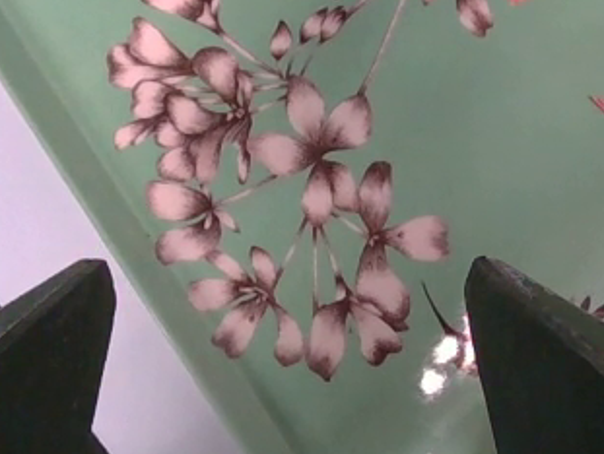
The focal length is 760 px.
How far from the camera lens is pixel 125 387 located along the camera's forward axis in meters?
0.306

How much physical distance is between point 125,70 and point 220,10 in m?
0.045

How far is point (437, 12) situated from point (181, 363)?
16.9cm

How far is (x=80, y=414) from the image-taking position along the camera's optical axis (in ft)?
0.422

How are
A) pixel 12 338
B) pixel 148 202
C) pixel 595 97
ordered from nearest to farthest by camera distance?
pixel 12 338 < pixel 595 97 < pixel 148 202

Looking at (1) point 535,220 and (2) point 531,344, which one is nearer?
(2) point 531,344

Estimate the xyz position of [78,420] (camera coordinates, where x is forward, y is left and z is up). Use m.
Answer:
(0.129, 0.038, -0.032)

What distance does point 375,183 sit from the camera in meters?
0.291

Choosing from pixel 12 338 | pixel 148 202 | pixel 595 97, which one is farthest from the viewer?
pixel 148 202

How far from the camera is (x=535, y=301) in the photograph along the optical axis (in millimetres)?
118

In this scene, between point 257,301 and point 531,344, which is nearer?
point 531,344

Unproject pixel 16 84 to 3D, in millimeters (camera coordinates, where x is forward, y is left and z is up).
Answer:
(293, 112, 56)

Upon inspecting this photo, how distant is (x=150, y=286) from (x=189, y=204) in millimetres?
35

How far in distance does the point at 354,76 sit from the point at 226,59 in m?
0.051

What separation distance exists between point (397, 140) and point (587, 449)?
205mm

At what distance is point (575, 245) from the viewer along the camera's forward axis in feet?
0.928

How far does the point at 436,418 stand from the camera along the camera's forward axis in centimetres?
29.0

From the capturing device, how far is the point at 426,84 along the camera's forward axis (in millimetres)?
287

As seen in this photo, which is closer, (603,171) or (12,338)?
(12,338)

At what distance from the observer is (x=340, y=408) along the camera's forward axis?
0.294m

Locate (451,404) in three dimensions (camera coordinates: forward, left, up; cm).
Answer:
(29.0, -5.6, -6.7)

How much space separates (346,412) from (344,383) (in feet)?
0.037

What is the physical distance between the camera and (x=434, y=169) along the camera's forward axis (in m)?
0.288
